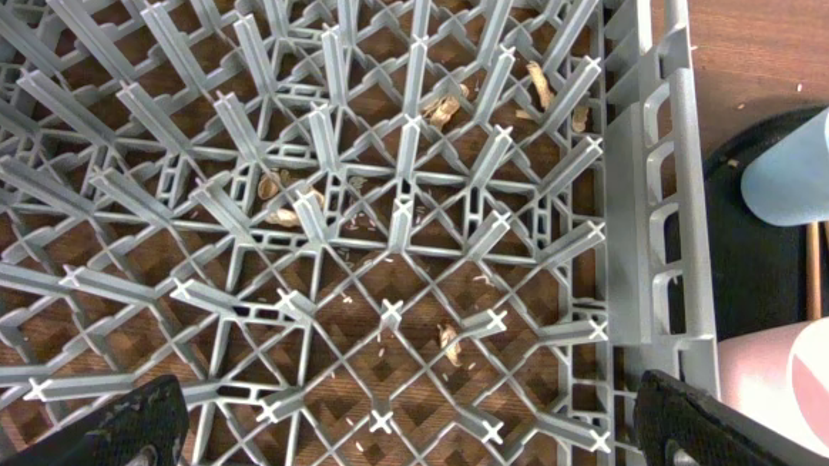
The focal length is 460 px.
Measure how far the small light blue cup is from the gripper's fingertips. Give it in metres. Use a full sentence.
Measured from the fingertips, the small light blue cup is 0.341 m away.

